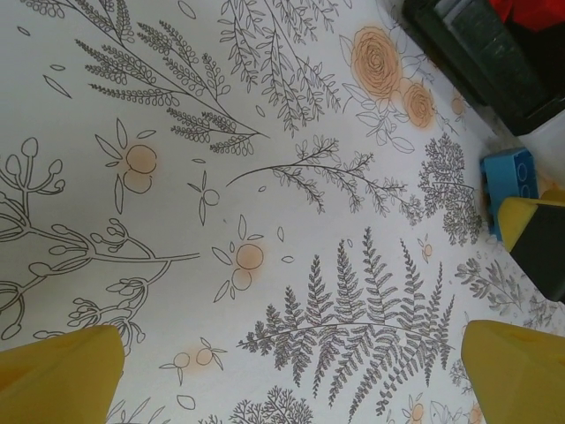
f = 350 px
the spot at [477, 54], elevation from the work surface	37 mm
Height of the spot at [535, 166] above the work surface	25 mm
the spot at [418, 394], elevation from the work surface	0 mm
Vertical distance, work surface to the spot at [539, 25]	34 mm
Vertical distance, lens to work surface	132 mm
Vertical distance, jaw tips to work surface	54 mm
